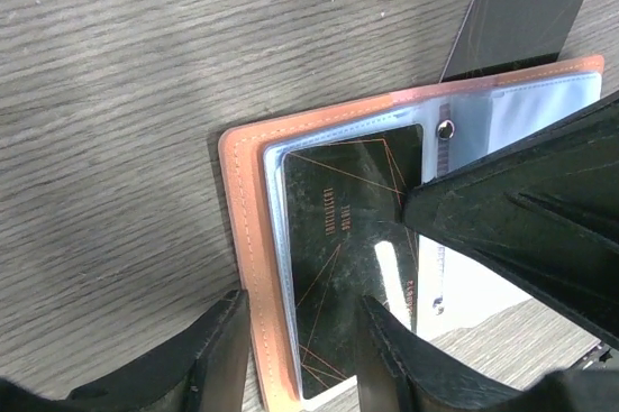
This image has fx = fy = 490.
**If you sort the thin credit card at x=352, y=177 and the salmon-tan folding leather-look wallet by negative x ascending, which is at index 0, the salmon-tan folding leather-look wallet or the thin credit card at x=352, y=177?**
The thin credit card.

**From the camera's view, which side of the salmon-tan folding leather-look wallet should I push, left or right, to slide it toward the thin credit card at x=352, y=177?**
Left.

